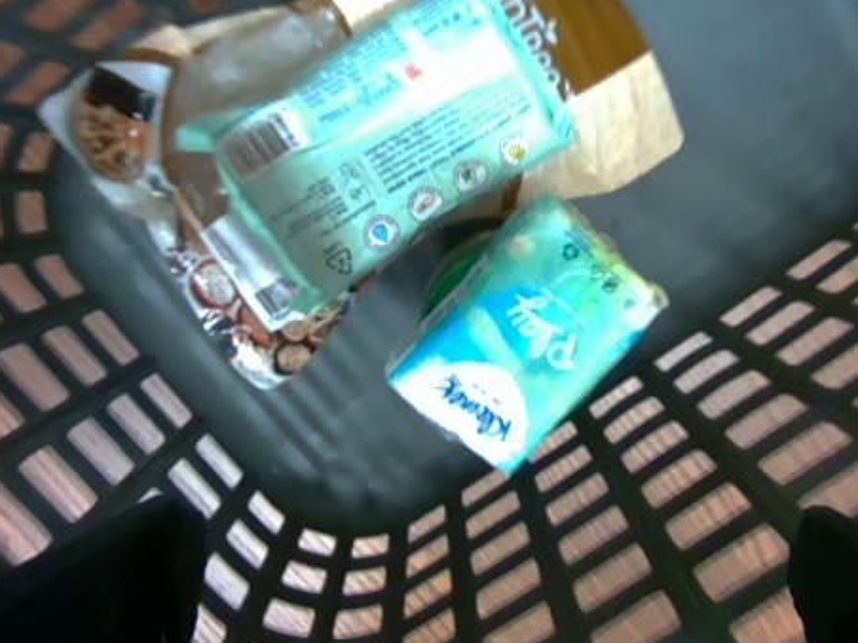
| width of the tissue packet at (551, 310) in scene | 2.0 inches |
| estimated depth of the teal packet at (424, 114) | 8.6 inches |
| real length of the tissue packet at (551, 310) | 2.9 inches |
